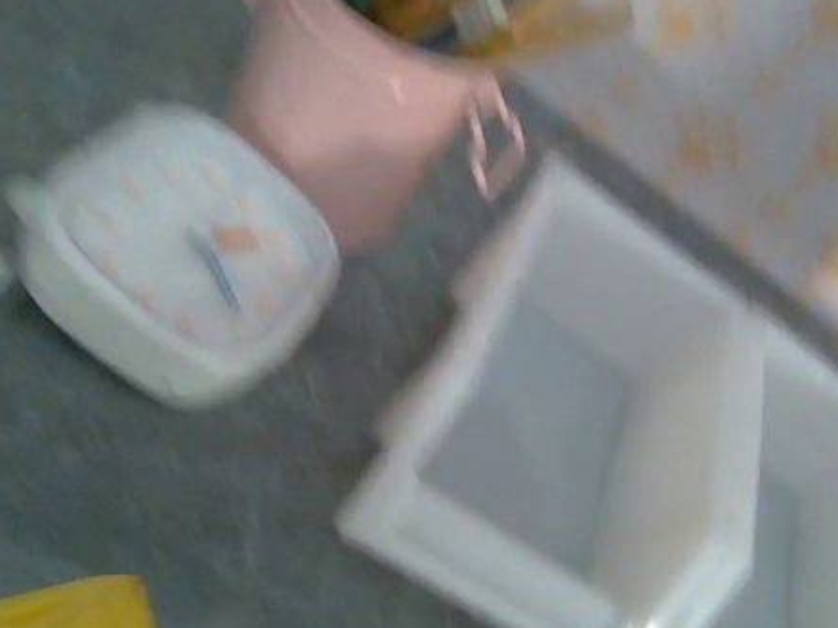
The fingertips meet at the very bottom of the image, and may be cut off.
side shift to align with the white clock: 11.9 cm to the left
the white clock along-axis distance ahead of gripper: 17.5 cm
